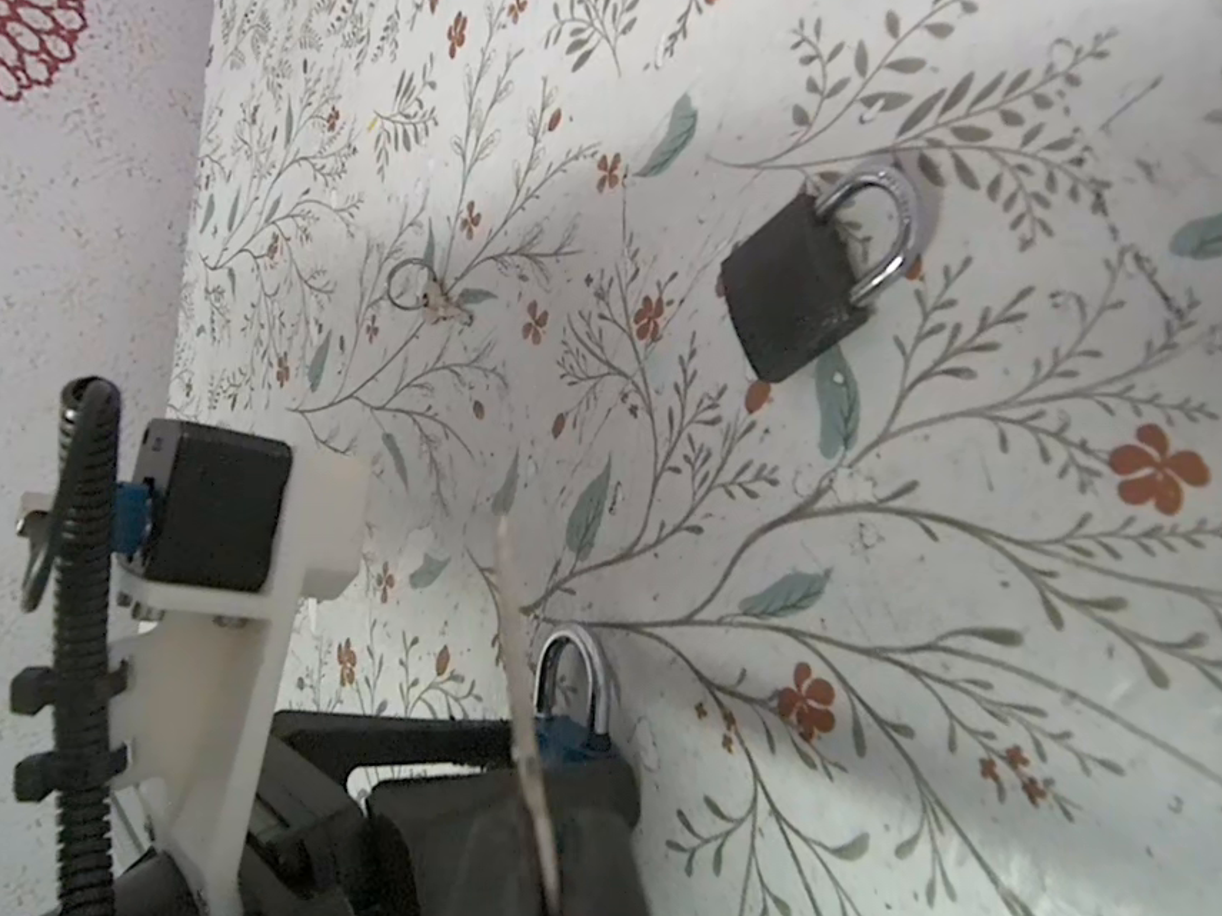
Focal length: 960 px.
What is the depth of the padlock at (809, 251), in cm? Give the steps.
True size: about 3.0 cm
Edge pixels: (776, 215), (868, 316)
Size in pixels = sqrt((868 - 776)^2 + (316 - 215)^2) = 137 px
Distance from the camera = focal length * true size / size in pixels = 960 * 3.0 / 137 = 21.0 cm
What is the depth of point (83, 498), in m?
0.185
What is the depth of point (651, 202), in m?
0.279
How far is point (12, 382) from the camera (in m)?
0.714
